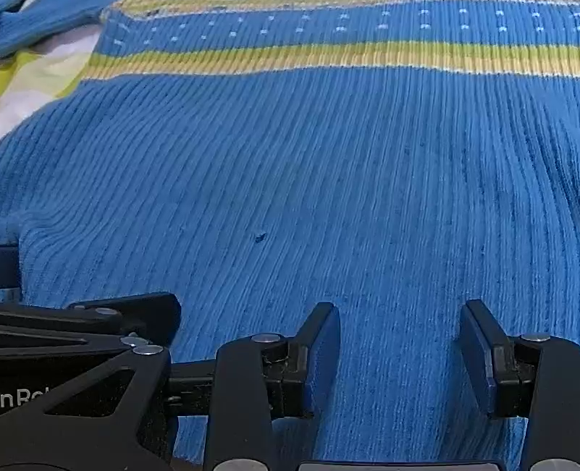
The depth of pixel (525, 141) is 8 in.
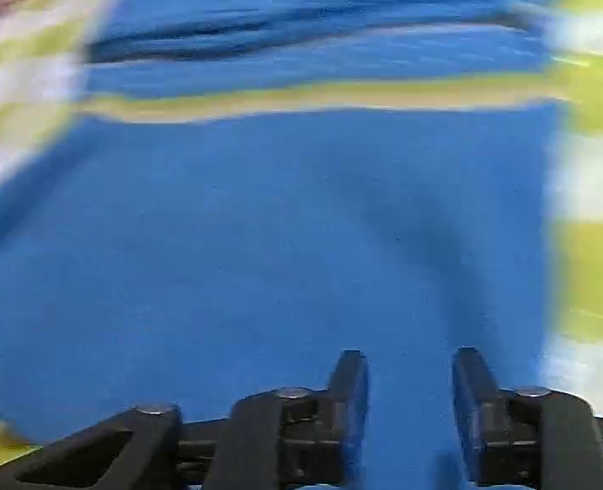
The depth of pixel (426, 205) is 10 in.
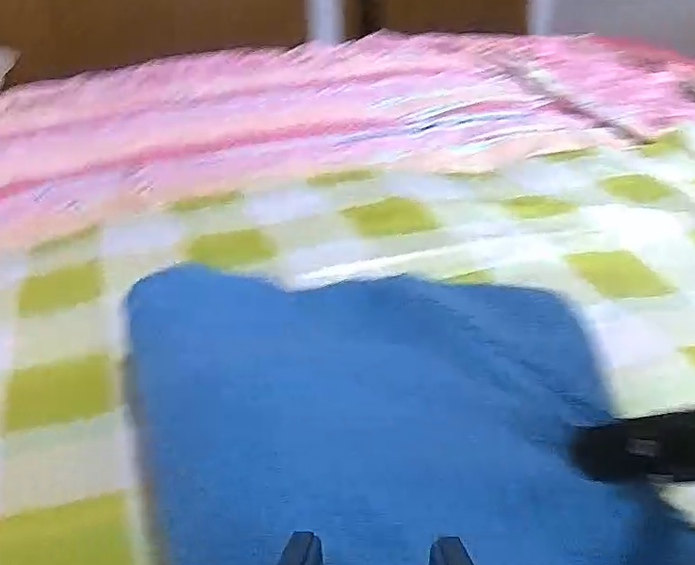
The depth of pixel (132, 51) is 83 in.
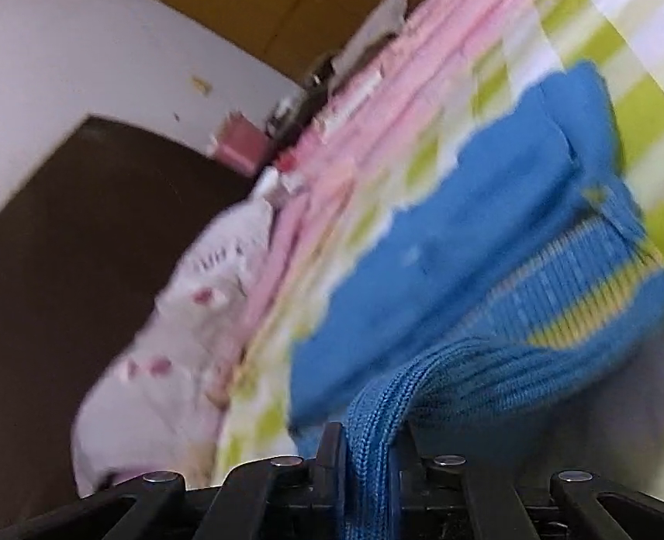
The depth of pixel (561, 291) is 11 in.
